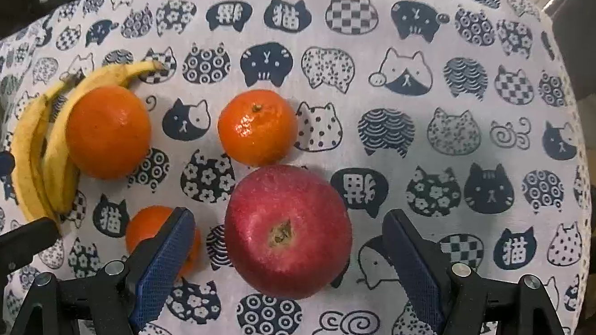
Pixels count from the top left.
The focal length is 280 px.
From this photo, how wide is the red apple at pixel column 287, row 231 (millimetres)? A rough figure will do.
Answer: 63 millimetres.
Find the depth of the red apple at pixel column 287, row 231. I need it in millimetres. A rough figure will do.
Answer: 119 millimetres.
